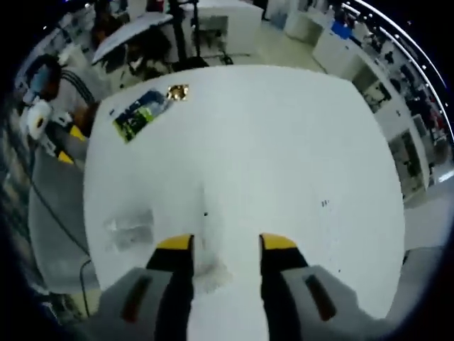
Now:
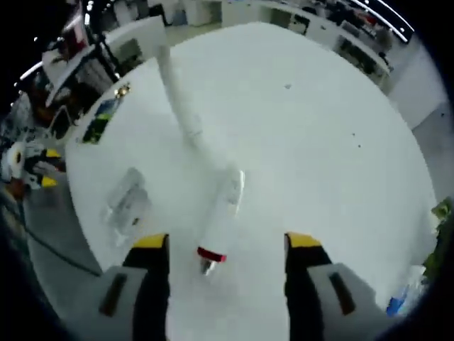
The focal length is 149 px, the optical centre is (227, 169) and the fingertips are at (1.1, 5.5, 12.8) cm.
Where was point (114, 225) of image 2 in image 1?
[115, 242]
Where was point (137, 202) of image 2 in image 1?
[140, 242]
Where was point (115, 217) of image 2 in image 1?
[117, 235]
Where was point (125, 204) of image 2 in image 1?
[130, 236]
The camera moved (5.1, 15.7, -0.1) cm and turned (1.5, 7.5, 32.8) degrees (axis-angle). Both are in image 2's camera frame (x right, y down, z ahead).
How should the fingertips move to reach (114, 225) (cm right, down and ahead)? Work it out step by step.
Match in image 1: (115, 242)
Lens distortion: too large to triangulate
Estimated depth ≈ 17.6 cm
Right of the camera ≈ -18.2 cm
Down from the camera ≈ 9.1 cm
From the fingertips = (right, down, depth) - fingertips = (-18.2, 9.1, 17.6) - (1.1, 5.5, 12.8) = (-19.3, 3.6, 4.8) cm
Is that point where the fingertips would close? no
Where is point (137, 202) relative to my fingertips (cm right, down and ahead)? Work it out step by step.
Match in image 1: (140, 242)
Lens distortion: too large to triangulate
Estimated depth ≈ 18.7 cm
Right of the camera ≈ -13.3 cm
Down from the camera ≈ 4.9 cm
From the fingertips = (right, down, depth) - fingertips = (-13.3, 4.9, 18.7) - (1.1, 5.5, 12.8) = (-14.4, -0.6, 5.9) cm
Is that point where the fingertips would close? no
